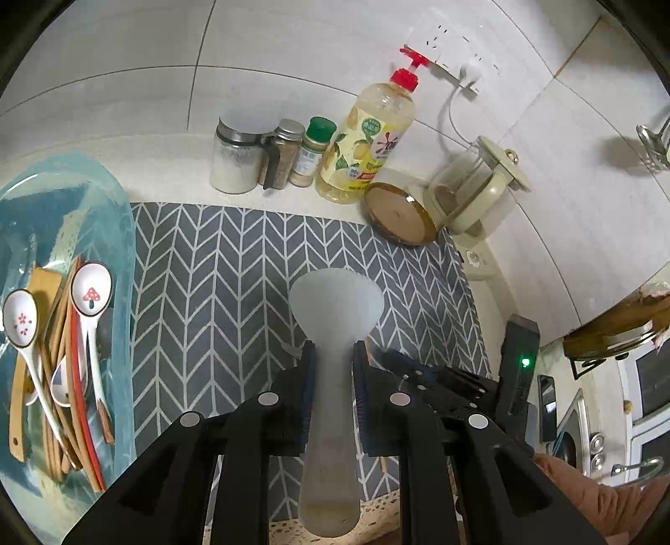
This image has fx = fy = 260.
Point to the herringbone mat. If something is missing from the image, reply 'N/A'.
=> (235, 268)
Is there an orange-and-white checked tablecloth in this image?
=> no
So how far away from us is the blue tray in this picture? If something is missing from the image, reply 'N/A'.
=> 13.4 centimetres
